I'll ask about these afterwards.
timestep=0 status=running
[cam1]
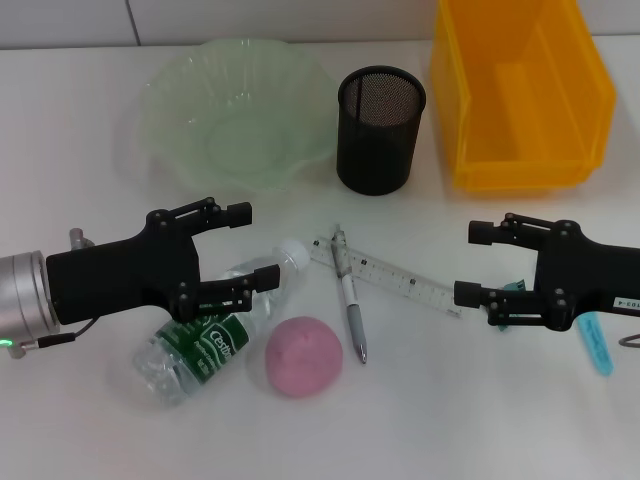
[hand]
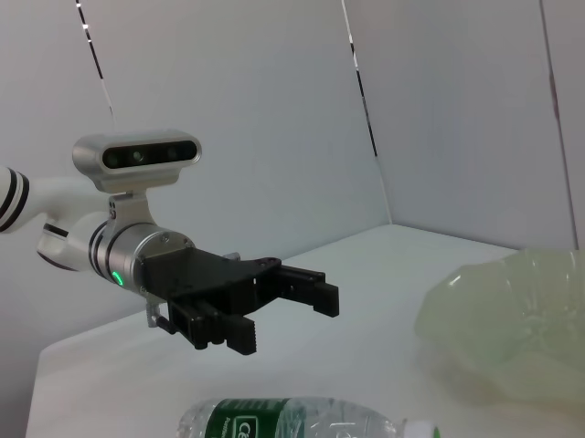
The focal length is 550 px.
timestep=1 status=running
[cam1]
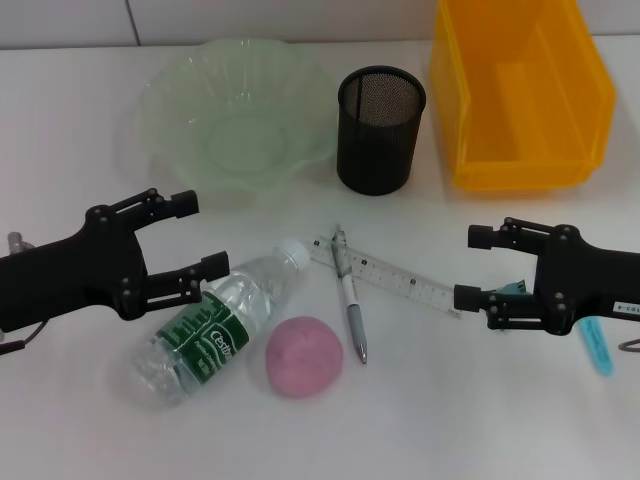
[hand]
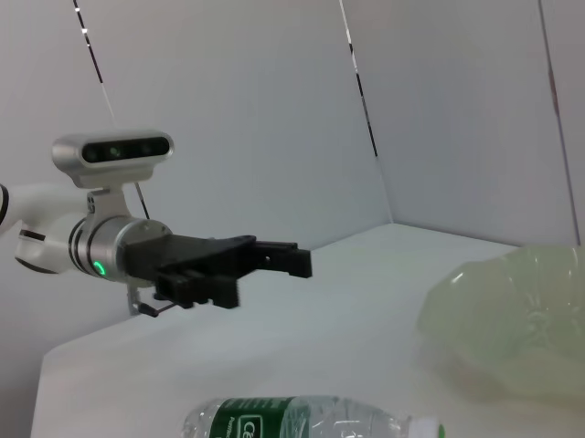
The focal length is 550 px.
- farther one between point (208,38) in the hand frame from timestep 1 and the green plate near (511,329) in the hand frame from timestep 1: Point (208,38) in the hand frame from timestep 1.
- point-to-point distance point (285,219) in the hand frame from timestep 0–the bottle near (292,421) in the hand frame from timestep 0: 58 cm.
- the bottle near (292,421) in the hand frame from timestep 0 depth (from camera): 36 cm.
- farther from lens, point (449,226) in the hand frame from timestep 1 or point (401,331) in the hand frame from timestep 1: Point (449,226) in the hand frame from timestep 1.
